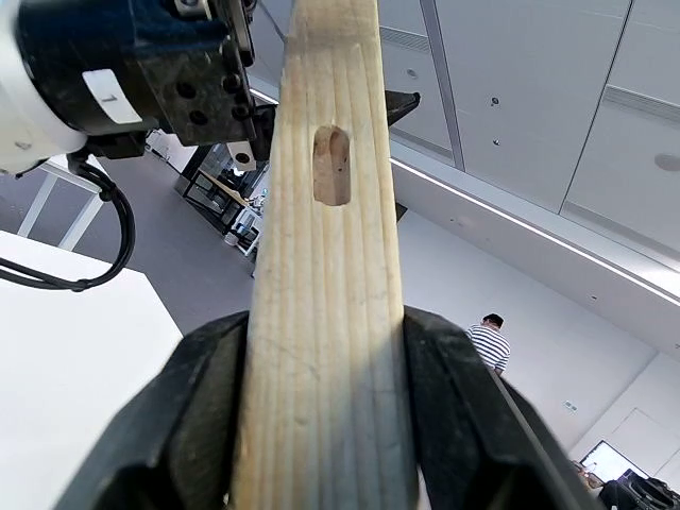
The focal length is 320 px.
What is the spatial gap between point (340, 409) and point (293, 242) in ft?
0.153

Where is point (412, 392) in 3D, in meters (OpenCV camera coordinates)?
(0.018, 0.027, 0.078)

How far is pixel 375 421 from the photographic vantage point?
0.241 feet

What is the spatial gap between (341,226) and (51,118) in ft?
0.443

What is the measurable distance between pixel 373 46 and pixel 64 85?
122mm

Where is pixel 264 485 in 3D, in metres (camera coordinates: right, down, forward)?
(-0.015, 0.044, 0.069)

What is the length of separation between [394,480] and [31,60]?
187 mm

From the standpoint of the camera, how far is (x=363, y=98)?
0.117 m

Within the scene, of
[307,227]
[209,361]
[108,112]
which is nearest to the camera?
[209,361]

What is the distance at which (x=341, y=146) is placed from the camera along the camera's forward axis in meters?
0.111

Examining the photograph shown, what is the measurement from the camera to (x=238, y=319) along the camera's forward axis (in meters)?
0.082

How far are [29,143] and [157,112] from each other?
0.058m

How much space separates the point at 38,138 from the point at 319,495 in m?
0.175

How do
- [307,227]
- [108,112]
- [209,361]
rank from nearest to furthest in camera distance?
[209,361], [307,227], [108,112]

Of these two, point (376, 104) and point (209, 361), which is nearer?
point (209, 361)

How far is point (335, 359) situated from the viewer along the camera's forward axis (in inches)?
3.14

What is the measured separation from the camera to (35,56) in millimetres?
118

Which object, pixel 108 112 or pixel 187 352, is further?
pixel 108 112

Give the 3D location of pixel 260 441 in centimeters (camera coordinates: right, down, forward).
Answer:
(-1.7, 3.6, 7.2)

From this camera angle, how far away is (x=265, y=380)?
77mm

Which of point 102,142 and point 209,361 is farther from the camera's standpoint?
point 102,142

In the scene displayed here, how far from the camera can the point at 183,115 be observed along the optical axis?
0.136 metres

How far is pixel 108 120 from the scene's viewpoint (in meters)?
0.136
